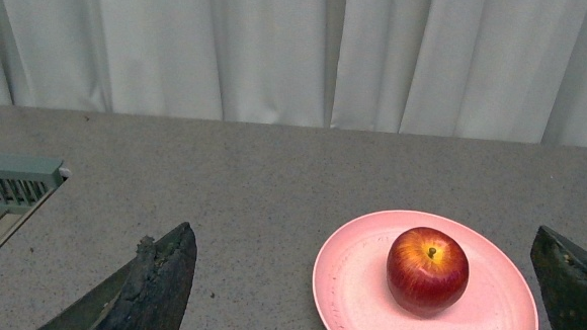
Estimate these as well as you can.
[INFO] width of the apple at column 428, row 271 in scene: 0.076 m.
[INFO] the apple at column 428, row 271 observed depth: 0.374 m.
